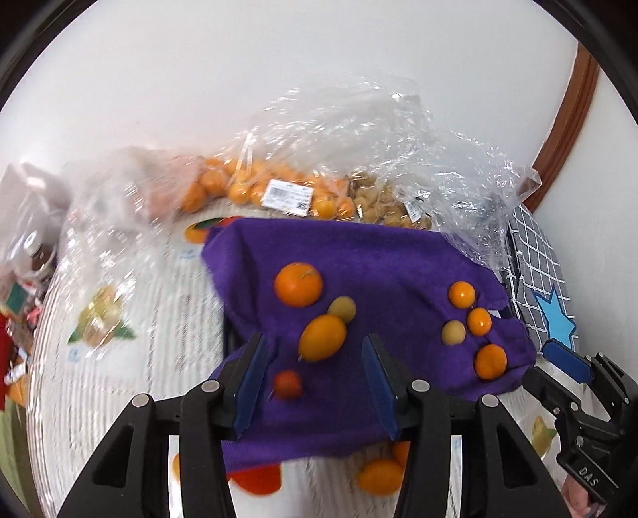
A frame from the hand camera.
### please estimate depth for the oval orange fruit at [322, 337]
Give it in cm. A rough figure will do.
Close to 19 cm.

### How far is the oval orange fruit at [322, 337] to the point at [496, 305] (cm)? A rough figure will do.
Roughly 23 cm in a straight line.

### What's the 3D distance the small red fruit at [288, 383] to the yellow-green fruit at [342, 310] (cm)? A rough figure will do.
The distance is about 8 cm.

### State how much farther from the camera the yellow-green fruit at [342, 310] is than the small red fruit at [288, 383]. Give it in cm. A rough figure will do.
Looks like 5 cm.

### What is the depth value of the purple towel at [383, 255] (cm)? A rough figure will do.
That's 29 cm.

